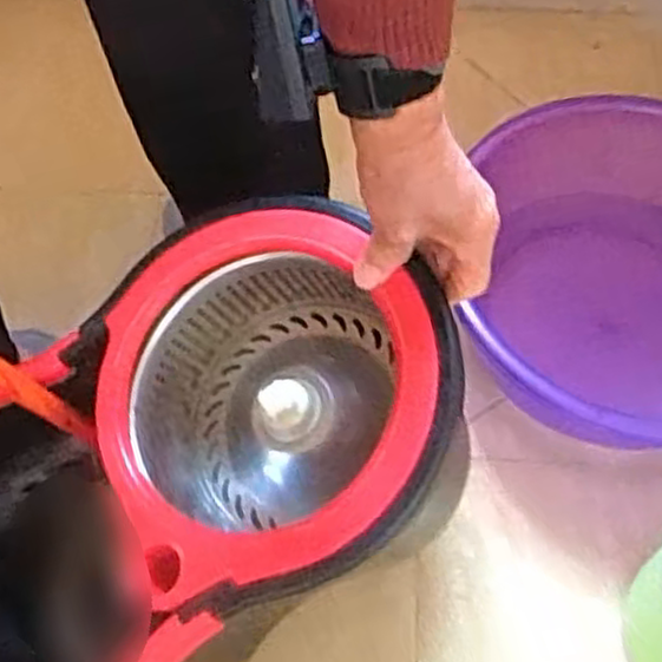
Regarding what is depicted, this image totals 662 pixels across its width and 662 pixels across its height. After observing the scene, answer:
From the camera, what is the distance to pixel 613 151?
1.049 m

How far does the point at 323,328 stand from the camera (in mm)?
658

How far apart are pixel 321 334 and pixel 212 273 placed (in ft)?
0.366

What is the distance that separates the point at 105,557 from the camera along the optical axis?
0.720m

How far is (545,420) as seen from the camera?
0.807 metres

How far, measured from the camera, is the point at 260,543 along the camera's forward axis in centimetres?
50.3

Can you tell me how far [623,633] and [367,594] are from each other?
222 millimetres

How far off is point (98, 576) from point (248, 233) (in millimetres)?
330

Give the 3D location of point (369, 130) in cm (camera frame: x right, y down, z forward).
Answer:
(2.0, -10.3, 44.4)

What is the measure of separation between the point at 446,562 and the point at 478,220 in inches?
16.04

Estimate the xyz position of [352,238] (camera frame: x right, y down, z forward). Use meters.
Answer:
(0.013, -0.059, 0.555)

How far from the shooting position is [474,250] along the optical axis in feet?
1.618

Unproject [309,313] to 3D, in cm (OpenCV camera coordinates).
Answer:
(-1.7, -1.4, 66.4)

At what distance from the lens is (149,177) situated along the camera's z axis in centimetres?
98.8

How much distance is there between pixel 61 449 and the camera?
2.306ft

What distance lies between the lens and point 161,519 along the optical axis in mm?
519
